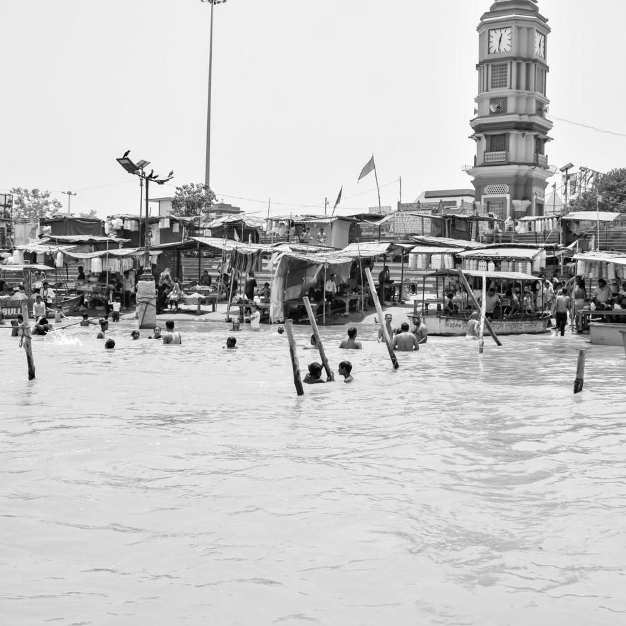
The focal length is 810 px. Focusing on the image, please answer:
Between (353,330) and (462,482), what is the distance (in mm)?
10852

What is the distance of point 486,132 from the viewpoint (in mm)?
65240

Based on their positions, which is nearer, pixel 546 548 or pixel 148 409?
pixel 546 548

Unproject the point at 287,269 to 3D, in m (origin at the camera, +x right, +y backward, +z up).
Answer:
(-0.85, -27.57, 1.46)

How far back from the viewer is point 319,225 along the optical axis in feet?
128

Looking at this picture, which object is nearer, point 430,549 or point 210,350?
point 430,549

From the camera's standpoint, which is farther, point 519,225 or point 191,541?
point 519,225

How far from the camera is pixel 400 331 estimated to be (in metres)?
21.7

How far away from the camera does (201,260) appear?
135ft

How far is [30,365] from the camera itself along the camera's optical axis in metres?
16.3

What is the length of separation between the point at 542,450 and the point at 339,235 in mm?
28854

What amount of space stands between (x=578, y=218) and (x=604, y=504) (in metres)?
25.9

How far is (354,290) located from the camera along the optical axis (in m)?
32.6

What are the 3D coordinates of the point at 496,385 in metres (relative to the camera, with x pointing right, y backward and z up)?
(3.71, -16.44, -1.46)

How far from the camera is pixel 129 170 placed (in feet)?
84.1

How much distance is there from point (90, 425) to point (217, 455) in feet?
9.44

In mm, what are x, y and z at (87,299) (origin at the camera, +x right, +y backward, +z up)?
(-9154, -33117, 542)

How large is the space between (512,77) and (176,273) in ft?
123

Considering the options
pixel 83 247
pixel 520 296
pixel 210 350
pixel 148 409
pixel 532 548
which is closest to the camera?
pixel 532 548

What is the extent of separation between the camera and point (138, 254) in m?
33.6

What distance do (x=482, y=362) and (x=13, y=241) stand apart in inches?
1489

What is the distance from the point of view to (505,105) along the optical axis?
210 feet

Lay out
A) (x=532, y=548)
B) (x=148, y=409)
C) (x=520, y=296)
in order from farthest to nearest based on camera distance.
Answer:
(x=520, y=296) → (x=148, y=409) → (x=532, y=548)
